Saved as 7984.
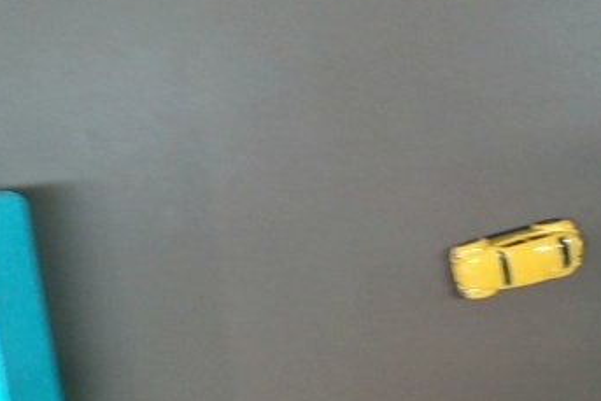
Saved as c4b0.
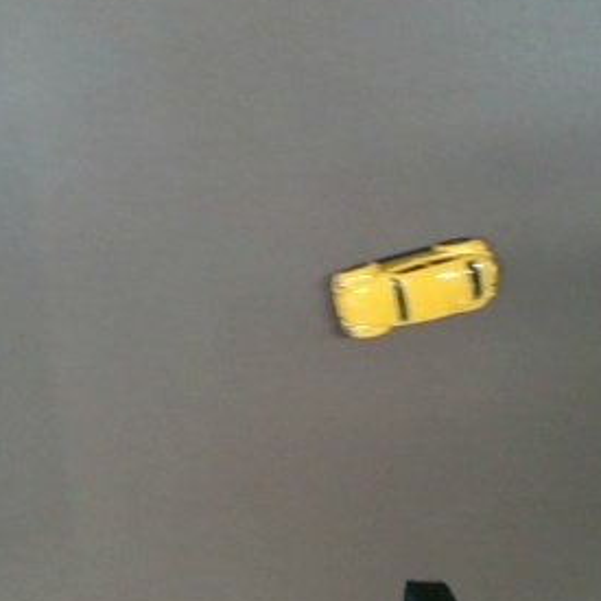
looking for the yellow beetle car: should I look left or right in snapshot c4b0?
Right.

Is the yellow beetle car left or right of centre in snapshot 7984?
Right.

